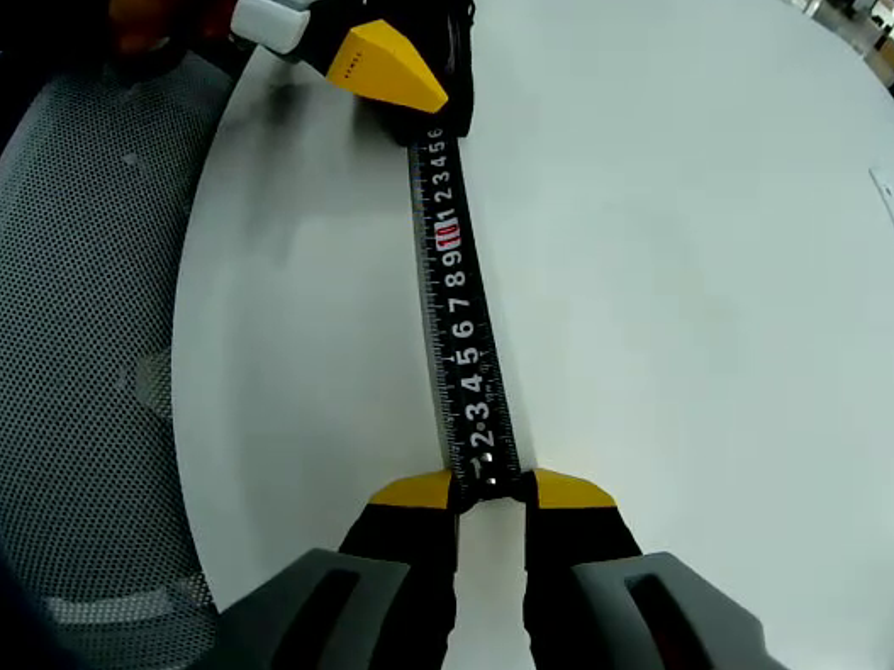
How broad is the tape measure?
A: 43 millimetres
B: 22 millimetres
B: 22 millimetres
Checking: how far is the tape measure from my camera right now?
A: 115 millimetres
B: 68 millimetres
A: 115 millimetres
